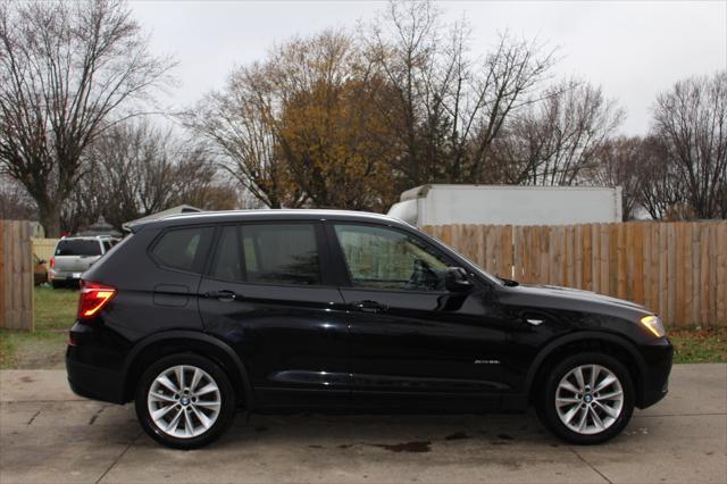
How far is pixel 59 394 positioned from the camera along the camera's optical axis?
670 centimetres

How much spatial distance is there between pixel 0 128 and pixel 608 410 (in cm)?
3477

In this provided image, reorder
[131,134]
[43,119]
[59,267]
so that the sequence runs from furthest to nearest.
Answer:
[131,134], [43,119], [59,267]

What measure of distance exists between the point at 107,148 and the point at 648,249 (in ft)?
158

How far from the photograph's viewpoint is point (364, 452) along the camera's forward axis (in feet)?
16.4

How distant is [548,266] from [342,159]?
79.1 feet

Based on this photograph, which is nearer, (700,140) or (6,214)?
(700,140)

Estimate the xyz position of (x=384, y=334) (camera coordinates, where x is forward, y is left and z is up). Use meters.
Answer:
(4.94, -0.16, -0.70)

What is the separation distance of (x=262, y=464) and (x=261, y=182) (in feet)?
126

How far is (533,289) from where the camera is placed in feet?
17.7

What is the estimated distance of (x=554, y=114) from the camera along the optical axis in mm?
39406

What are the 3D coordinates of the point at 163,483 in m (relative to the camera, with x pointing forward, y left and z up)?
(4.38, 1.34, -1.61)

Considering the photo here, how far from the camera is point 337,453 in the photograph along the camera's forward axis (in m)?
4.98

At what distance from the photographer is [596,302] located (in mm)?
5215

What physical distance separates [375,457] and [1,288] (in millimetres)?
7741

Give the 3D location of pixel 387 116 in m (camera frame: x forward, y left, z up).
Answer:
(29.44, -1.09, 5.62)

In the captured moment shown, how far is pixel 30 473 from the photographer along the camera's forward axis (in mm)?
4594

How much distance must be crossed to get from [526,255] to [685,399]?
16.0 ft

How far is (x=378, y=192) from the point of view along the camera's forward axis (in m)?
34.3

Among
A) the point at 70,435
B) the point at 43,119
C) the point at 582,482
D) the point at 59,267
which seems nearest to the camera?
the point at 582,482

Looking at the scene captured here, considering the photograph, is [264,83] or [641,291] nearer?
[641,291]

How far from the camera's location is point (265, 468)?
15.3 ft
